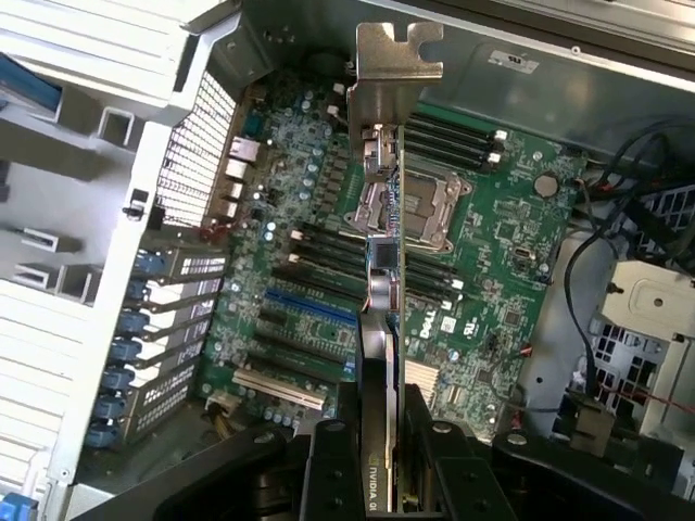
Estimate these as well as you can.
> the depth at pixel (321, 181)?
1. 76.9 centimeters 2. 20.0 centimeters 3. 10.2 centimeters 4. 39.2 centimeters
4. 39.2 centimeters
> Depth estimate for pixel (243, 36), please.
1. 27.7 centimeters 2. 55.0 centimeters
1. 27.7 centimeters
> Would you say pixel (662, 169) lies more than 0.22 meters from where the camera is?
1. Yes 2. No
1. Yes
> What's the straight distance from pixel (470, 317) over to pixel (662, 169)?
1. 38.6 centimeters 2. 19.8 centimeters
2. 19.8 centimeters
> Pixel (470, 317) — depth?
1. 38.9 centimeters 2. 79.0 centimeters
1. 38.9 centimeters
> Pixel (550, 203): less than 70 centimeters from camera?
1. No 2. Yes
2. Yes
